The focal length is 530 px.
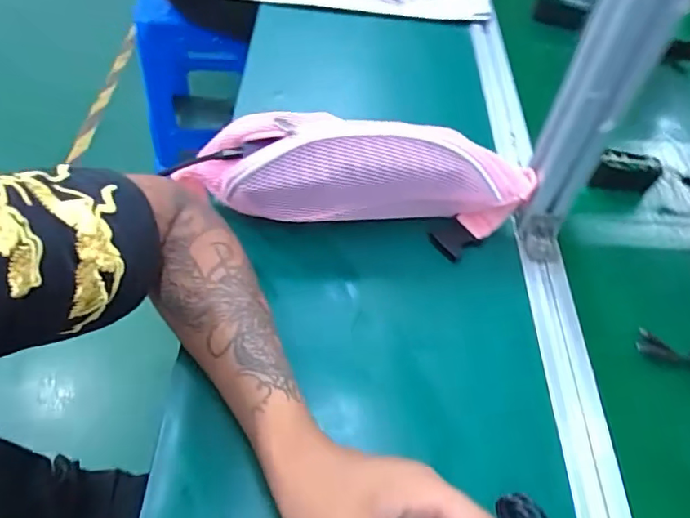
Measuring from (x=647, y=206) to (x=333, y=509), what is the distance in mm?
484

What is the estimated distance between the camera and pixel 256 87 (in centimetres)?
78.3

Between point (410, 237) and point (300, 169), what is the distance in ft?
0.414

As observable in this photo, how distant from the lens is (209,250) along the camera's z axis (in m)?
0.408

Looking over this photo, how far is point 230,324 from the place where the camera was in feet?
1.242

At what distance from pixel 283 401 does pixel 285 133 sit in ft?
0.760

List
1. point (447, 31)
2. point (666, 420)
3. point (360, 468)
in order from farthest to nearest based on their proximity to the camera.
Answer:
point (447, 31) > point (666, 420) > point (360, 468)

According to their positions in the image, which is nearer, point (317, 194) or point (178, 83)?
point (317, 194)

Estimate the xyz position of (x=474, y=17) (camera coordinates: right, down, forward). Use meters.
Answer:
(0.187, -0.347, 0.751)

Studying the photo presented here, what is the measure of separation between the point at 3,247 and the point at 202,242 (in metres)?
0.176

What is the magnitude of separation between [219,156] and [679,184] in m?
0.490

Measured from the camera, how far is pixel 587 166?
44.5 cm

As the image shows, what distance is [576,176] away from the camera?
45.4 cm

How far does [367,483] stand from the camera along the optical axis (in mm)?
306

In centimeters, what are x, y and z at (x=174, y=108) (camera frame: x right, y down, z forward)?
(-64.2, -56.8, 201.6)

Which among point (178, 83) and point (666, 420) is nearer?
point (666, 420)

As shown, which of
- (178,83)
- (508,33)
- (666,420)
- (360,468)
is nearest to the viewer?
(360,468)

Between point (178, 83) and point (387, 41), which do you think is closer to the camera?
point (387, 41)

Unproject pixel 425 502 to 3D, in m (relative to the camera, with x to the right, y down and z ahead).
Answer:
(0.045, 0.136, 0.292)

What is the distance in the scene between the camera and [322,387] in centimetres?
46.6

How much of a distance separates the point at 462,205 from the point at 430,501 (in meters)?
0.274

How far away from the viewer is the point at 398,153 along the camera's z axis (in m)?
0.450

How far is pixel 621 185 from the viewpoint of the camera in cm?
56.5
